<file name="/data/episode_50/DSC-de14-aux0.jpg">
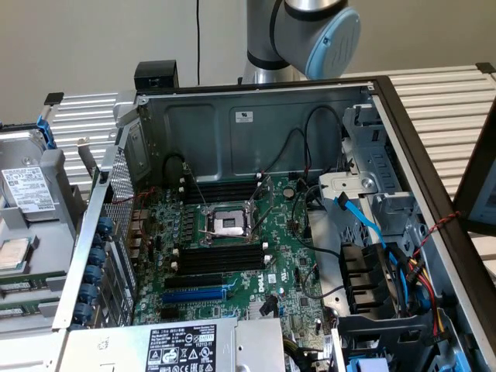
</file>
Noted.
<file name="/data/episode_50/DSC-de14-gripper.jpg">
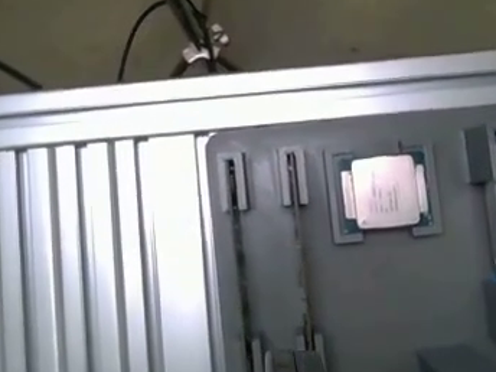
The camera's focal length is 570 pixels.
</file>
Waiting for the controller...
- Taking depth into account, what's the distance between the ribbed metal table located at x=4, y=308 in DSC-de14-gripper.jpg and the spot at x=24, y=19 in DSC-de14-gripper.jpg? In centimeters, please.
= 97.3
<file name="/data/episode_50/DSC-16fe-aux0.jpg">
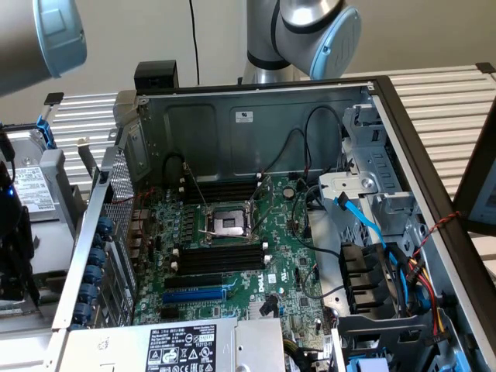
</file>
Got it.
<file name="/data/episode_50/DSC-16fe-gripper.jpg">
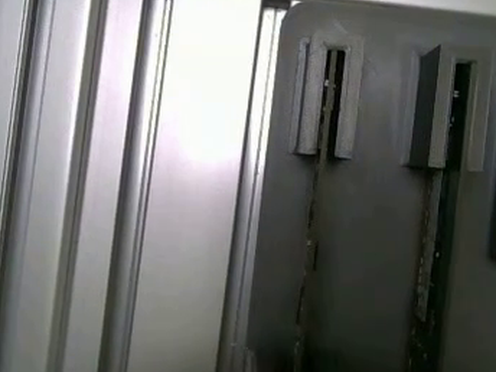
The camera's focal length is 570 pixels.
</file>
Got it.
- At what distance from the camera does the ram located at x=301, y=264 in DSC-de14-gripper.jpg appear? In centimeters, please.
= 34.8
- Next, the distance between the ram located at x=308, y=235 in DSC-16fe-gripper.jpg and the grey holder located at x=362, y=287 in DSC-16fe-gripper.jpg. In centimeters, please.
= 2.4
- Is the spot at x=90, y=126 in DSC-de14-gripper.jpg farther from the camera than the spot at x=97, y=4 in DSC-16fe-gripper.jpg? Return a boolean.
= true
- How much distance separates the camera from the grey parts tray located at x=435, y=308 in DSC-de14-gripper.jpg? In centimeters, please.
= 34.5
